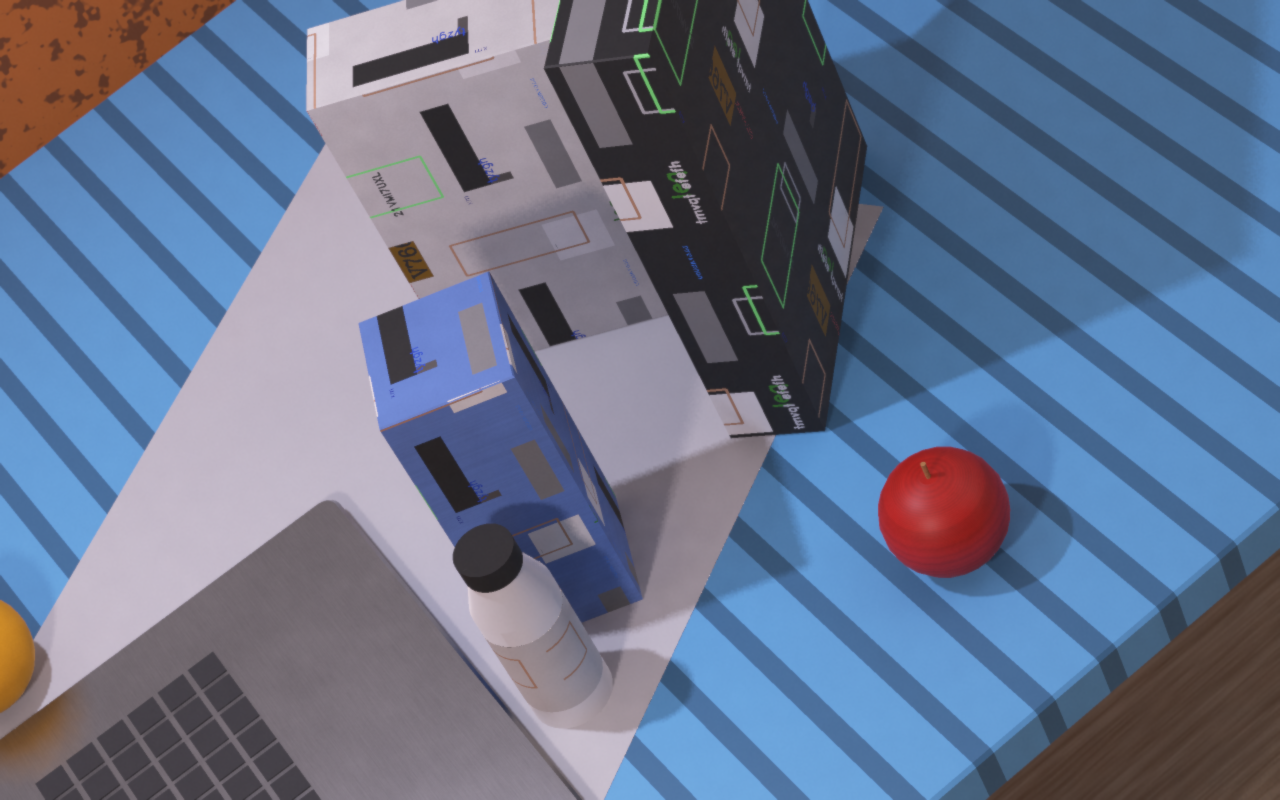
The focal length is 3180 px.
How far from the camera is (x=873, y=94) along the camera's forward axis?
1.73m

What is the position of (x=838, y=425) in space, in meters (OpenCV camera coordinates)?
(0.100, 0.013, 1.599)

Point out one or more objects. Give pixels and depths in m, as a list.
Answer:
- bottle (532, 628): 1.477 m

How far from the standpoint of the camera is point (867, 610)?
1.52m

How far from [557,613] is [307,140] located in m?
0.48

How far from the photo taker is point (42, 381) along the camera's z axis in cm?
181.0

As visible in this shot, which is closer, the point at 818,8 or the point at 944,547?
the point at 944,547

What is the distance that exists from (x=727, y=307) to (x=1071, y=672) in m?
0.24

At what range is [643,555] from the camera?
158.8 cm

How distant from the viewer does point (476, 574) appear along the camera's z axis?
1.45m

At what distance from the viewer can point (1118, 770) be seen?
2.31 m

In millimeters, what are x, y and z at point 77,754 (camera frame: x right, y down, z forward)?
(-285, 180, 1612)

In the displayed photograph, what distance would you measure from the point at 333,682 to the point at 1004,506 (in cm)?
35.0

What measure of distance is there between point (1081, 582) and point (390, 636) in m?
0.35

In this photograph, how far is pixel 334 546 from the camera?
1.64 m

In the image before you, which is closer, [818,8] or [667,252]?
[667,252]

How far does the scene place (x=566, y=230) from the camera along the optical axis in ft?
5.34

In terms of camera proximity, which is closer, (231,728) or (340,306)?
(231,728)
